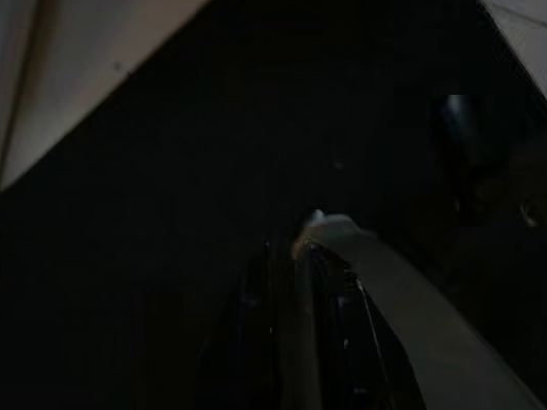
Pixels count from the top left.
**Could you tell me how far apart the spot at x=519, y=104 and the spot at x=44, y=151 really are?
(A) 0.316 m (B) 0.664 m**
B

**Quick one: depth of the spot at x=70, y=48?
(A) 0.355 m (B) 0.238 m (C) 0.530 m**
C

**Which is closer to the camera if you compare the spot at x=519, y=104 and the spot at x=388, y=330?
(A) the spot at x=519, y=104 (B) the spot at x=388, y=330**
B

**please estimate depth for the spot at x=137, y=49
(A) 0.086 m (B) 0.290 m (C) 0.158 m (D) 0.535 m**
D

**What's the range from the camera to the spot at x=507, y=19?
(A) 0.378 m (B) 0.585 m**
B

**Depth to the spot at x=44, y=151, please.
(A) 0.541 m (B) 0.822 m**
A

